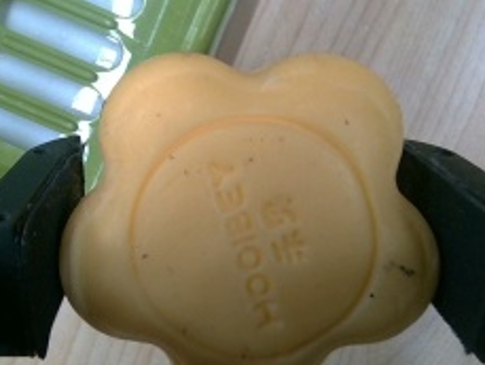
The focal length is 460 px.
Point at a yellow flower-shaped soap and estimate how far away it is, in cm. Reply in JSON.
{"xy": [248, 255], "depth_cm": 6.4}
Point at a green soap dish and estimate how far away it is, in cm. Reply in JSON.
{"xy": [18, 1], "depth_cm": 14.5}
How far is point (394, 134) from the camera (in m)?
0.070
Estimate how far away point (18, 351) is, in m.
0.069
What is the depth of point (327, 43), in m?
0.152
